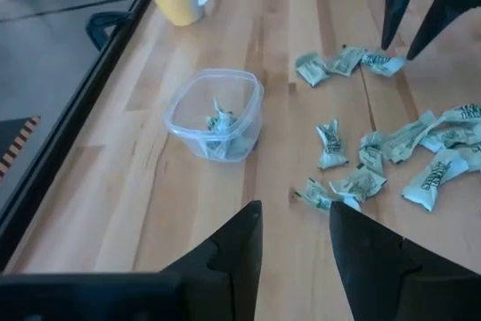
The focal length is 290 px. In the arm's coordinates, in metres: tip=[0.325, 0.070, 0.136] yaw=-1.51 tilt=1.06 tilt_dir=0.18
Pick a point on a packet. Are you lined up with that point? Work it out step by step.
Packet: pixel (447, 166)
Where the gripper would land, going straight down: (320, 303)
Error right in the picture ≈ 0.116 m
Error up in the picture ≈ 0.096 m
Picture right, in the arm's axes = (cos(yaw), sin(yaw)) = (cos(-1.51), sin(-1.51)) = (0.061, -0.998)
Picture up, in the arm's axes = (-sin(yaw), cos(yaw)) = (0.998, 0.061)
Move = error right · picture right + error up · picture up = 0.116 · (0.061, -0.998) + 0.096 · (0.998, 0.061) = (0.103, -0.110) m
Goal = tip + move = (0.325, 0.070) + (0.103, -0.110) = (0.428, -0.040) m
Distance to move = √(0.103² + (-0.110)²) = 0.151 m
Lined up (within 0.02 m)? 0.151 ≥ 0.02, so no
